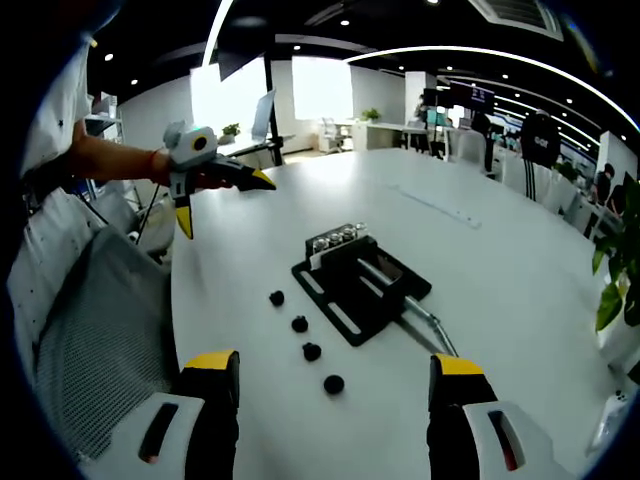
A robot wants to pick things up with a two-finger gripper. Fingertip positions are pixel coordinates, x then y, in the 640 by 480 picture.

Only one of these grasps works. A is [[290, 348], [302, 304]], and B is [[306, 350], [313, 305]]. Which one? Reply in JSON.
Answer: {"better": "A", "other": "slips"}

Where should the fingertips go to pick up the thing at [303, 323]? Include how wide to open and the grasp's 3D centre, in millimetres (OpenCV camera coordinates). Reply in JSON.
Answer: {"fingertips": [[283, 329], [317, 321]], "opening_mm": 40, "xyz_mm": [-34, 79, 230]}

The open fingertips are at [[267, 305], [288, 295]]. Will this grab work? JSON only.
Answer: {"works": true}

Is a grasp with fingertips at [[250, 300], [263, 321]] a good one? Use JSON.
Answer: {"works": false, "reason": "misses"}

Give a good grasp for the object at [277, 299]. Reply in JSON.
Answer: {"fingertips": [[275, 287], [279, 314]]}

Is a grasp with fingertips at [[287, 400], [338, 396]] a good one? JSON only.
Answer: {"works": false, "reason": "finger_hits_object"}

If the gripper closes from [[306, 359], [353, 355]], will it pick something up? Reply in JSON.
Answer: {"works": false, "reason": "misses"}

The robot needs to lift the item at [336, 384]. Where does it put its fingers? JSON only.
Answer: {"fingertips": [[312, 388], [355, 384]]}

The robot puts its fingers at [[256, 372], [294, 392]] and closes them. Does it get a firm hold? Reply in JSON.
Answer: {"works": false, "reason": "misses"}

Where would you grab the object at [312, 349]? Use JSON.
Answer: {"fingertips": [[294, 356], [331, 347]]}

